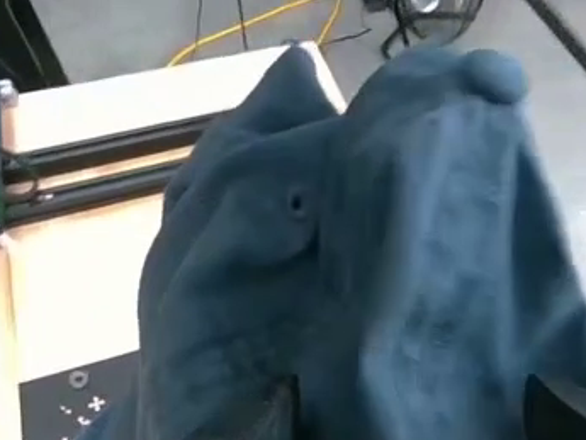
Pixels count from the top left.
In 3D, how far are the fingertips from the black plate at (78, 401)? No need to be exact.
0.22 m
